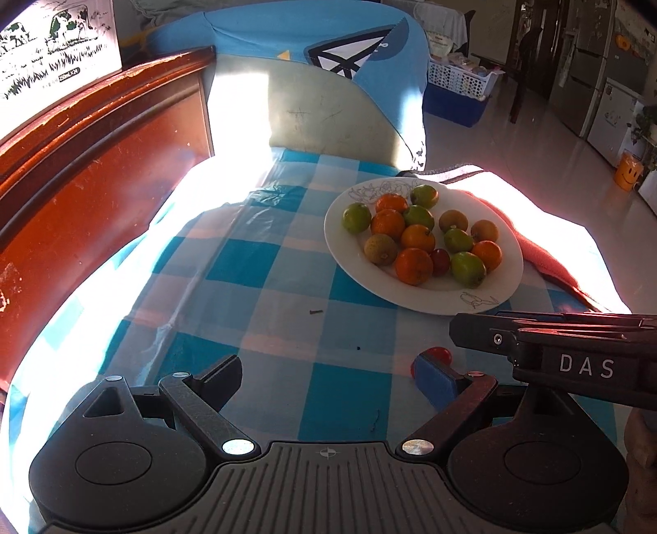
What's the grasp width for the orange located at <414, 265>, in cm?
3.2
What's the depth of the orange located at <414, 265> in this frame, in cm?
24.0
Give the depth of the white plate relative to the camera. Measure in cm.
24.0
